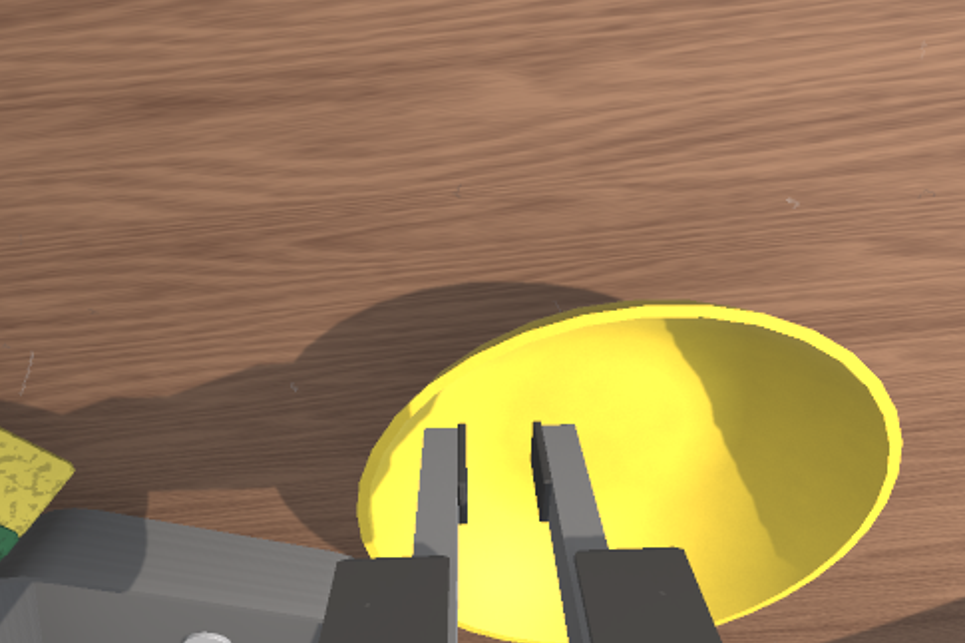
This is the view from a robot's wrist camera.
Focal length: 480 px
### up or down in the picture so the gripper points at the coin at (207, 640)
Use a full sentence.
Seen from the hand camera, aiming at the coin at (207, 640) calls for a shift down.

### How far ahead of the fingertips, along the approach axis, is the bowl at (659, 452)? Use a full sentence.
The fingertips would draw even with the bowl at (659, 452) after a forward move of 1.8 in.

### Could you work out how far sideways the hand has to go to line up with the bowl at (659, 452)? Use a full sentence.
In the left-right direction, the bowl at (659, 452) is displaced from the claw by 2.4 in right.

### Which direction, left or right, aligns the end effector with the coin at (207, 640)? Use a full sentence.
For alignment with the coin at (207, 640), the direction of travel is left.

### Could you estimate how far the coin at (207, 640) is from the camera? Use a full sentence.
Seen from the camera, the coin at (207, 640) lies at a depth of 8.9 in.

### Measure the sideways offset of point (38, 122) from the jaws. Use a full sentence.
Seen from the wrist camera, point (38, 122) is offset from the fingertips by 4.2 in left.

